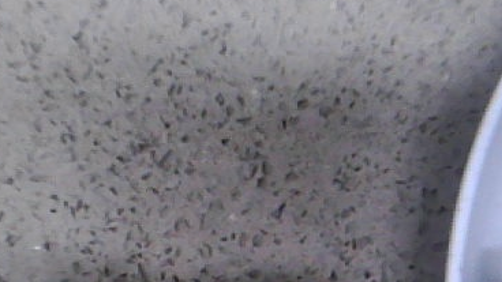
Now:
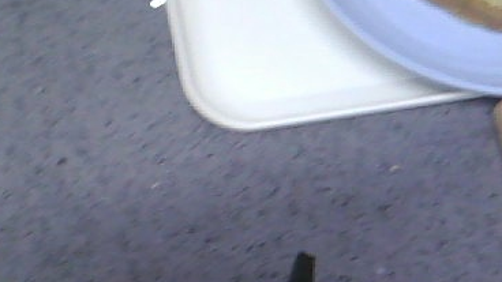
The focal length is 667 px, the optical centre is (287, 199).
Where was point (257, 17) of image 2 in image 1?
out of view
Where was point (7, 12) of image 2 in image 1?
out of view
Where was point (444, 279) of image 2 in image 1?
out of view
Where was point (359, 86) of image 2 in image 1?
out of view
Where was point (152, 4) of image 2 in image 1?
out of view
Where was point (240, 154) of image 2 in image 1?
out of view
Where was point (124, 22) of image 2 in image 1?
out of view
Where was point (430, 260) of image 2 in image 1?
out of view
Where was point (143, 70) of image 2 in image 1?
out of view
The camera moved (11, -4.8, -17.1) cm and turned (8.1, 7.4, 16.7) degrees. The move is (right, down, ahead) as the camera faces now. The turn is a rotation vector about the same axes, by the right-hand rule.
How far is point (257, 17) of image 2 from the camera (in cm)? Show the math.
Same point in image 1: out of view, so can't triangulate
Depth ~ 39.1 cm
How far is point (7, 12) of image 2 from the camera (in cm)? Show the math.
Same point in image 1: out of view, so can't triangulate
Depth ~ 38.0 cm
